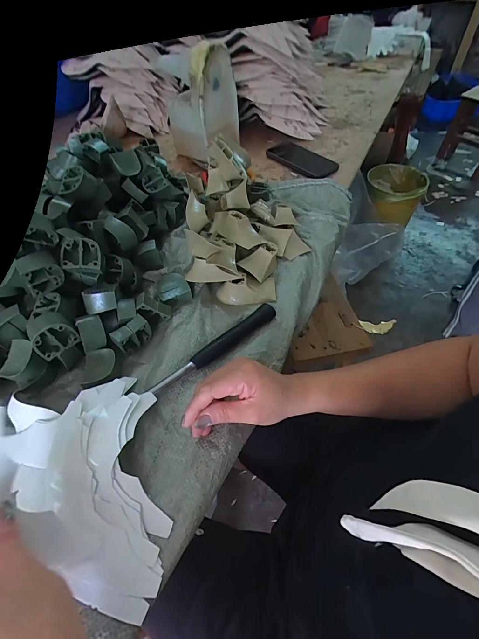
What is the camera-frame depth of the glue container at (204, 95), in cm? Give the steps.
Opposite edges: (198, 44), (206, 162)
Real span across the line of sight ≈ 25.4 cm
Span in the image = √((206 - 198)² + (162 - 44)²) = 118 px
Focal length ≈ 320 px
Distance from the camera = focal length · real span / span in the image = 320 · 25.4 / 118 = 68.9 cm
